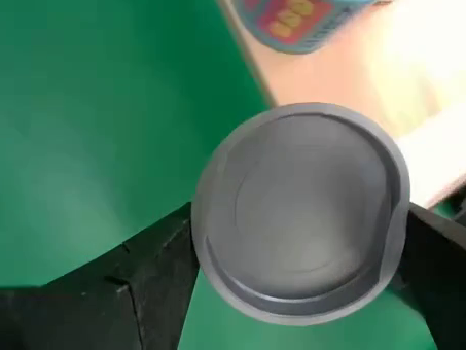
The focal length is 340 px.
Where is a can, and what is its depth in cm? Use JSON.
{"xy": [301, 223], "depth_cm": 10.6}
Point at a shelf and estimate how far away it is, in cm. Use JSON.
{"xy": [432, 77], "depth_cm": 22.2}
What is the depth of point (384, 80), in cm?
21.1
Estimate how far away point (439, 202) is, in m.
0.222
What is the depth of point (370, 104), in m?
0.208
